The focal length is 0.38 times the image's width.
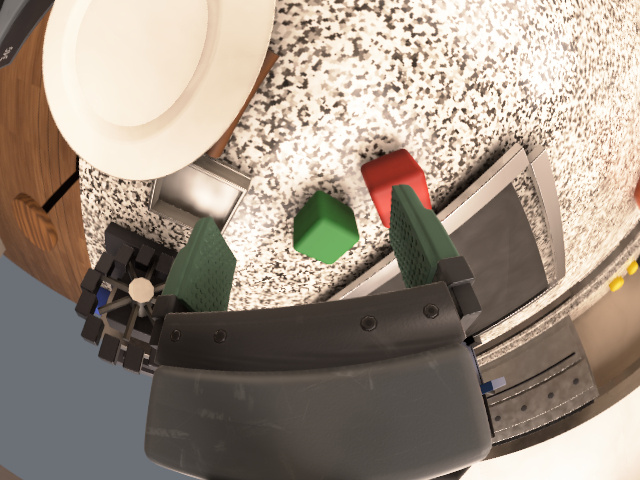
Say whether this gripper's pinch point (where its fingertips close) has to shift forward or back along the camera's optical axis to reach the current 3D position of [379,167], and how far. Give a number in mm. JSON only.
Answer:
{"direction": "forward", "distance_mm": 70}

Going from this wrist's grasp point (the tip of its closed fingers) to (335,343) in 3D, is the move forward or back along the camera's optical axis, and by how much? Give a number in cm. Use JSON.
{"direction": "back", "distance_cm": 7.3}

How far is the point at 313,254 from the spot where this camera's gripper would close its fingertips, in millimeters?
106

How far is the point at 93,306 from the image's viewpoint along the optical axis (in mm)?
158

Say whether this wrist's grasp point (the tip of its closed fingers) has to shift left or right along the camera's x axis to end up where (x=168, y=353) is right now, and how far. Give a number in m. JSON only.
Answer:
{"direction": "left", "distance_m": 0.040}

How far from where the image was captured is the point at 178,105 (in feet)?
0.47

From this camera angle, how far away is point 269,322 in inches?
2.57

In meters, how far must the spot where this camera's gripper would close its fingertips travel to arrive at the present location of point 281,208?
0.13

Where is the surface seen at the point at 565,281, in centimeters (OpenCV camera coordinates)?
(83.1, 14.1, 50.3)

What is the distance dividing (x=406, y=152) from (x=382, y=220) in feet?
0.22

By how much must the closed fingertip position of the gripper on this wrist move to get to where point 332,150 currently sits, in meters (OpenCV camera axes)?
(0.020, -0.074, 0.079)

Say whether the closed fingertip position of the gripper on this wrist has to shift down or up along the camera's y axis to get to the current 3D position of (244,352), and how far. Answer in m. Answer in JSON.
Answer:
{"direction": "down", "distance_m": 0.038}

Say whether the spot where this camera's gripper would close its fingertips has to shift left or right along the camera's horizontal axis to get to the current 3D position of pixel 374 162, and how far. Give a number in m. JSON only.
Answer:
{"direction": "right", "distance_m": 0.059}

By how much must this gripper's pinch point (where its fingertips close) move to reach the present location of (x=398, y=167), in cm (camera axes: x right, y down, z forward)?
(7.5, -5.4, 5.8)

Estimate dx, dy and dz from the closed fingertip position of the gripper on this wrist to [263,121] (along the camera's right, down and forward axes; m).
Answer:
(-0.040, -0.094, 0.054)

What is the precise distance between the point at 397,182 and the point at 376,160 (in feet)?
0.13

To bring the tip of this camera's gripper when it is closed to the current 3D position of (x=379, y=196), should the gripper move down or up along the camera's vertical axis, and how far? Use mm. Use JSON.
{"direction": "up", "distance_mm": 28}

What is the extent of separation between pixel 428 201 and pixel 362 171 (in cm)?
6.6

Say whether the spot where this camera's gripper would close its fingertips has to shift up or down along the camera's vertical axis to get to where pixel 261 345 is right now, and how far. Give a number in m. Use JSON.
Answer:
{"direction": "down", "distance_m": 0.036}

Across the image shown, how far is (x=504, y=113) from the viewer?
174 mm
